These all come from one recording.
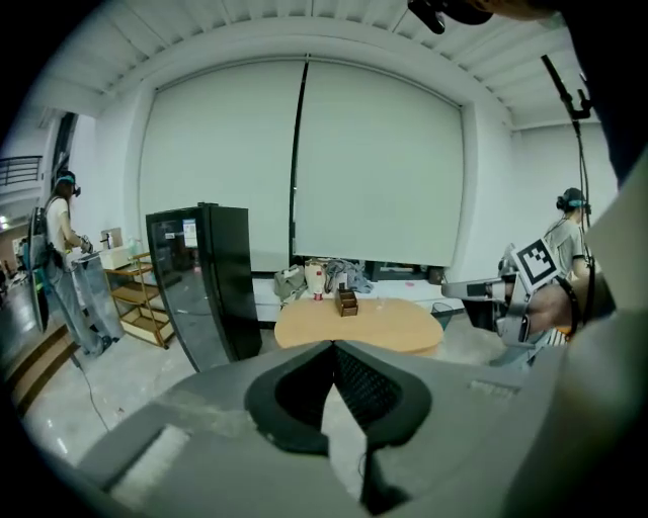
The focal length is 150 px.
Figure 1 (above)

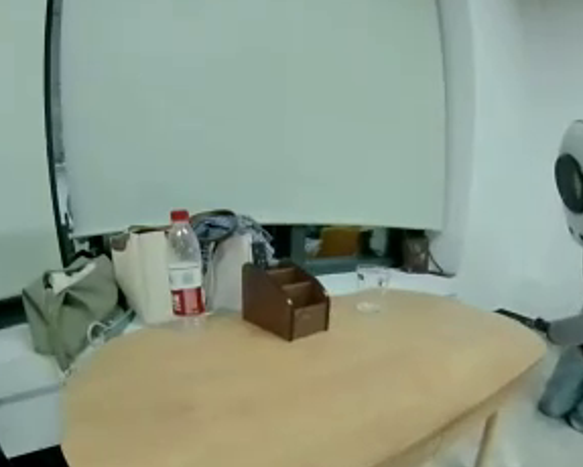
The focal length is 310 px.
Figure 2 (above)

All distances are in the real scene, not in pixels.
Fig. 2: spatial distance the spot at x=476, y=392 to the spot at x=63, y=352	80.2 cm
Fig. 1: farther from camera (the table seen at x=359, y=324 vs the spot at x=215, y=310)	the table seen at x=359, y=324
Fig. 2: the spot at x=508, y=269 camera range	162.2 cm
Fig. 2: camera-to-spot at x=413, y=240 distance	168.2 cm
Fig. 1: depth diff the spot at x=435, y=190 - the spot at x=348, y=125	20.8 cm
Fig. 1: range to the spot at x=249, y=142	100.9 cm
